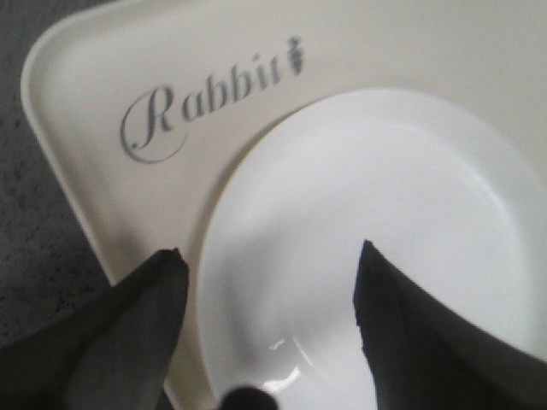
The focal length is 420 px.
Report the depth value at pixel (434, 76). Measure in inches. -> about 9.4 inches
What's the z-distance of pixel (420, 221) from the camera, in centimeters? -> about 21.1 centimeters
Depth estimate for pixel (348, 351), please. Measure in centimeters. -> about 18.7 centimeters
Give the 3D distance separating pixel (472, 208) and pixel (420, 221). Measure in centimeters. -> about 3.1 centimeters
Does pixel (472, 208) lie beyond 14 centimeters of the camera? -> yes
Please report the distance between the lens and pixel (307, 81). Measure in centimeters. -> about 21.3 centimeters
